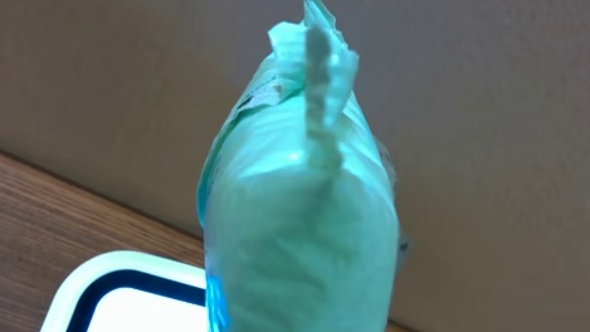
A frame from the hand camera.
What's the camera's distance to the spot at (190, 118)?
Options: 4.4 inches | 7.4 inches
7.4 inches
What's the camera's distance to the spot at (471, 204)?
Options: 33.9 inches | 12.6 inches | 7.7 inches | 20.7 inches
7.7 inches
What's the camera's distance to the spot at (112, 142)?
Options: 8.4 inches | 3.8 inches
8.4 inches
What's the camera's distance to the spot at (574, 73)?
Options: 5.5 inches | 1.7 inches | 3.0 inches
5.5 inches
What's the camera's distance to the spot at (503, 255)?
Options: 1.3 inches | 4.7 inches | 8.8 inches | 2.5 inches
8.8 inches
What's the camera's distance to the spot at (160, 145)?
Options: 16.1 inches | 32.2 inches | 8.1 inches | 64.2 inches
8.1 inches
